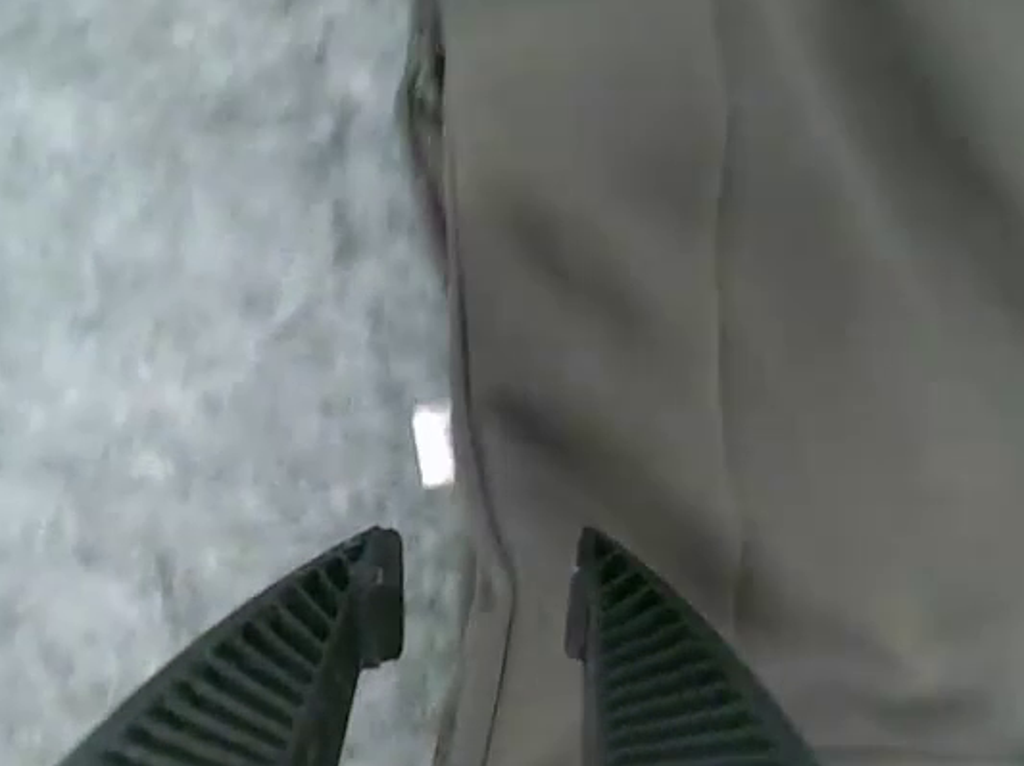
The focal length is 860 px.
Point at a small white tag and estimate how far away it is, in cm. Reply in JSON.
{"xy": [431, 446], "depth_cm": 17.9}
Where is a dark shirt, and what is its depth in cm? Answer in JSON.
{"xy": [755, 335], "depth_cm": 16.9}
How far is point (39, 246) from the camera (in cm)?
16.7
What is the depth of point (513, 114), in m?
0.159
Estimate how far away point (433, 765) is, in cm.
19.2
